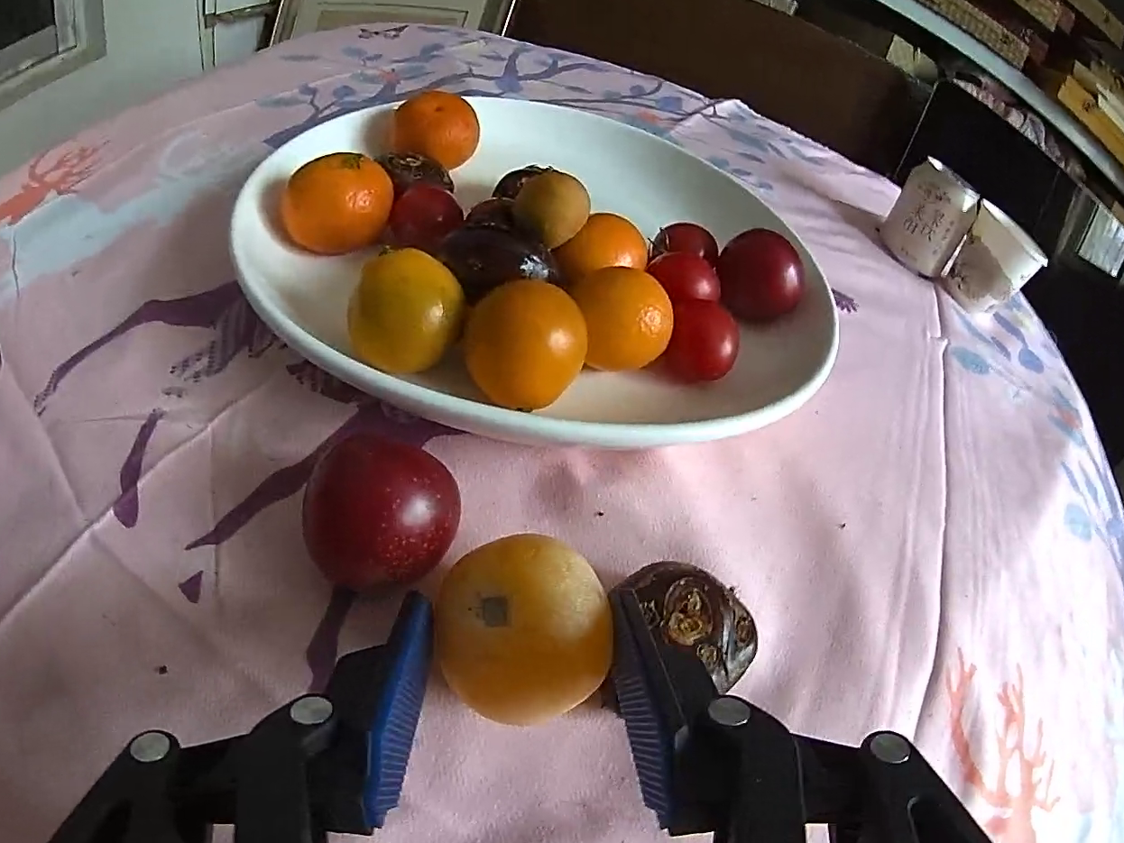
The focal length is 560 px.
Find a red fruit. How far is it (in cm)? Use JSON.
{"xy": [382, 523], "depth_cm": 11.9}
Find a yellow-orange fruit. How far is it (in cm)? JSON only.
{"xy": [524, 628], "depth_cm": 10.9}
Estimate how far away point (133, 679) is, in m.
0.11
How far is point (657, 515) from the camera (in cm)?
16.5
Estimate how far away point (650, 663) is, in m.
0.09
